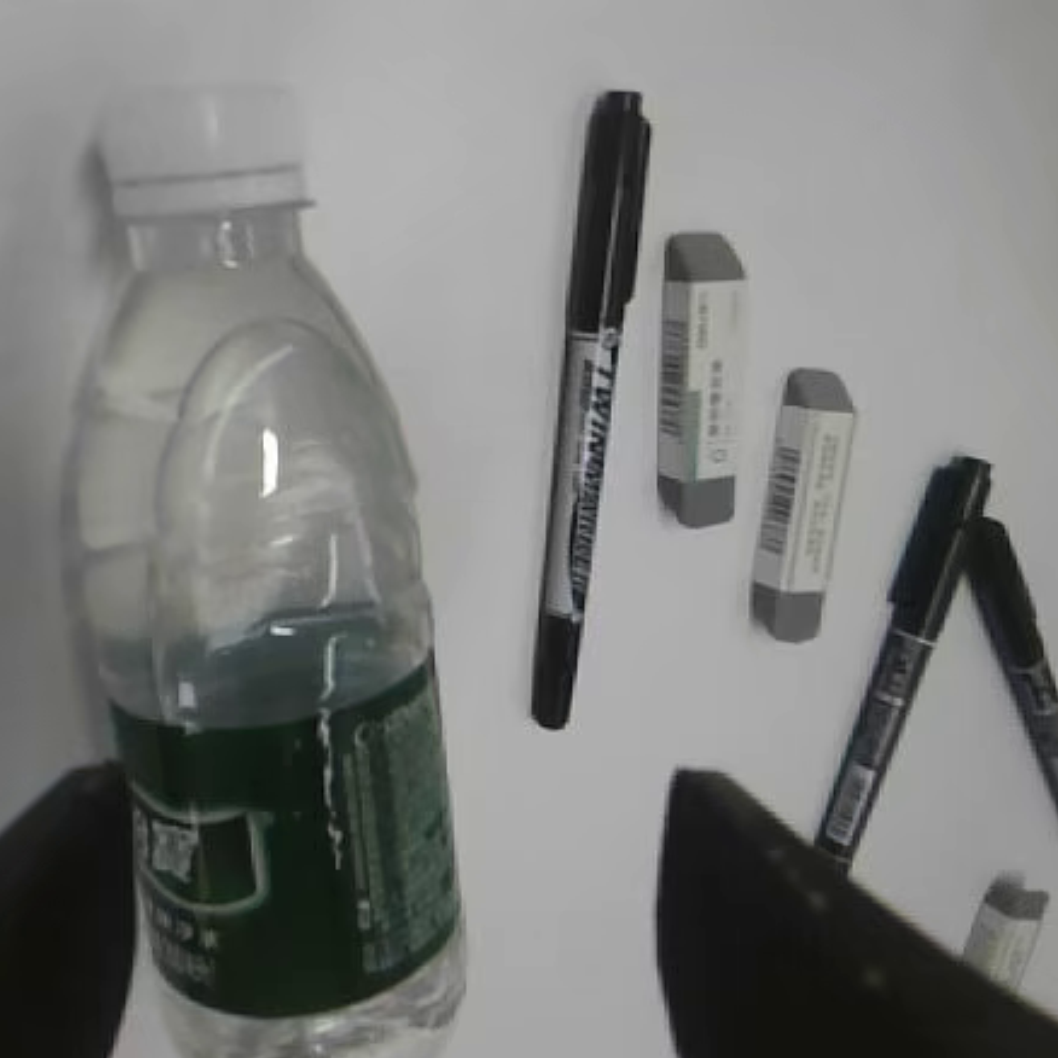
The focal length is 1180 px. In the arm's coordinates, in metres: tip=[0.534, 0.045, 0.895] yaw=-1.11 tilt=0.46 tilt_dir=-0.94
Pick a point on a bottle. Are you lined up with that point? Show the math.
Bottle: pixel (250, 556)
Where the gripper would land: (160, 600)
Error right in the image ≈ 0.013 m
Error up in the image ≈ 0.008 m
Image right, in the arm's axes = (cos(yaw), sin(yaw)) = (cos(-1.11), sin(-1.11)) = (0.445, -0.896)
Image up, in the arm's axes = (-sin(yaw), cos(yaw)) = (0.896, 0.445)
Move = error right · image right + error up · image up = 0.013 · (0.445, -0.896) + 0.008 · (0.896, 0.445) = (0.013, -0.008) m
Target = tip + move = (0.534, 0.045) + (0.013, -0.008) = (0.547, 0.037) m
Length of the move = √(0.013² + (-0.008)²) = 0.015 m
Lined up (within 0.02 m)? 0.015 < 0.02, so yes
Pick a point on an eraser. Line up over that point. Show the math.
Eraser: pixel (699, 324)
Where the gripper would land: (160, 600)
Error right in the image ≈ 0.131 m
Error up in the image ≈ 0.035 m
Image right, in the arm's axes = (cos(yaw), sin(yaw)) = (cos(-1.11), sin(-1.11)) = (0.445, -0.896)
Image up, in the arm's axes = (-sin(yaw), cos(yaw)) = (0.896, 0.445)
Move = error right · image right + error up · image up = 0.131 · (0.445, -0.896) + 0.035 · (0.896, 0.445) = (0.090, -0.102) m
Target = tip + move = (0.534, 0.045) + (0.090, -0.102) = (0.624, -0.057) m
Length of the move = √(0.090² + (-0.102)²) = 0.136 m
Lined up already (within 0.02 m)? 0.136 ≥ 0.02, so no
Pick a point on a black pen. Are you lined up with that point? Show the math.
Black pen: pixel (607, 228)
Where the gripper would land: (160, 600)
Error right in the image ≈ 0.108 m
Error up in the image ≈ 0.056 m
Image right, in the arm's axes = (cos(yaw), sin(yaw)) = (cos(-1.11), sin(-1.11)) = (0.445, -0.896)
Image up, in the arm's axes = (-sin(yaw), cos(yaw)) = (0.896, 0.445)
Move = error right · image right + error up · image up = 0.108 · (0.445, -0.896) + 0.056 · (0.896, 0.445) = (0.098, -0.072) m
Target = tip + move = (0.534, 0.045) + (0.098, -0.072) = (0.632, -0.027) m
Length of the move = √(0.098² + (-0.072)²) = 0.122 m
Lined up (within 0.02 m)? 0.122 ≥ 0.02, so no
